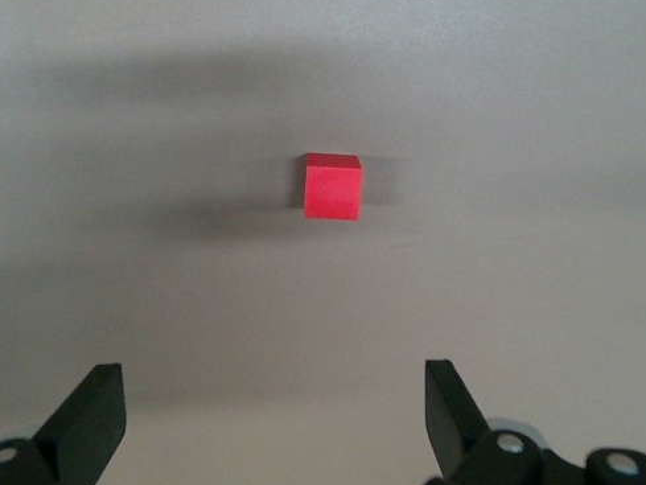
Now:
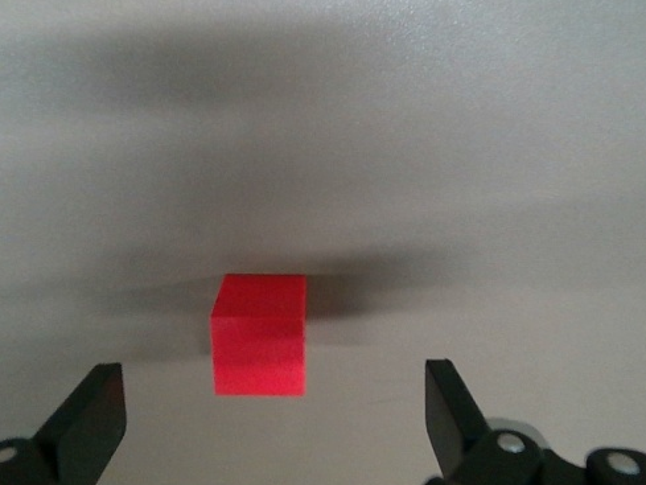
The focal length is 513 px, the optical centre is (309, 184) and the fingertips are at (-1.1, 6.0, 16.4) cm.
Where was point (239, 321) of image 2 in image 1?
[322, 171]
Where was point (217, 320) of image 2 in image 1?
[310, 168]
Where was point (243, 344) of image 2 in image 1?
[324, 184]
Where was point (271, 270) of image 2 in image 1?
[336, 151]
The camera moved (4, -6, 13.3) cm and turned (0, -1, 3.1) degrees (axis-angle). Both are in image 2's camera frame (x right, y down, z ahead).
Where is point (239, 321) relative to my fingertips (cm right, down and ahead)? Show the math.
In image 1: (322, 171)
Lens distortion: small
Corrected for the turn = (322, 171) rotated by (0, 1, -3.1) degrees = (330, 170)
Parallax in y = 170 − 321 = -151 px
Pixels from centre = 170 − 184 = -14 px
Depth = (focal length × move down − pixels from centre × move ahead) ÷ parallax = (513 × (-6) − (-14) × 13.3) ÷ (-151) = (-3078 − (-186.2)) ÷ (-151) = -2891.8 ÷ (-151) = 19.2 cm
Right of the camera = (x − centre x) × depth ÷ focal length = (239 − 309) × 19.2 ÷ 513 = -2.6 cm
Down from the camera = (y − centre y) × depth ÷ focal length = (321 − 184) × 19.2 ÷ 513 = 5.1 cm
Offset = (right, down, depth) − fingertips = (-2.6, 5.1, 19.2) − (-1.1, 6.0, 16.4) = (-1.5, -0.9, 2.8) cm
Would closing now pinch that exact spot? no
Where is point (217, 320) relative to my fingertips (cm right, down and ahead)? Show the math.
In image 1: (310, 168)
Lens distortion: small
Corrected for the turn = (310, 168) rotated by (0, 1, -3.1) degrees = (318, 168)
Parallax in y = 168 − 320 = -152 px
Pixels from centre = 168 − 184 = -16 px
Depth = (focal length × move down − pixels from centre × move ahead) ÷ parallax = (513 × (-6) − (-16) × 13.3) ÷ (-152) = (-3078 − (-212.8)) ÷ (-152) = -2865.2 ÷ (-152) = 18.8 cm
Right of the camera = (x − centre x) × depth ÷ focal length = (217 − 309) × 18.8 ÷ 513 = -3.4 cm
Down from the camera = (y − centre y) × depth ÷ focal length = (320 − 184) × 18.8 ÷ 513 = 5.0 cm
Offset = (right, down, depth) − fingertips = (-3.4, 5.0, 18.8) − (-1.1, 6.0, 16.4) = (-2.3, -1.0, 2.4) cm
Would closing now pinch that exact spot? no
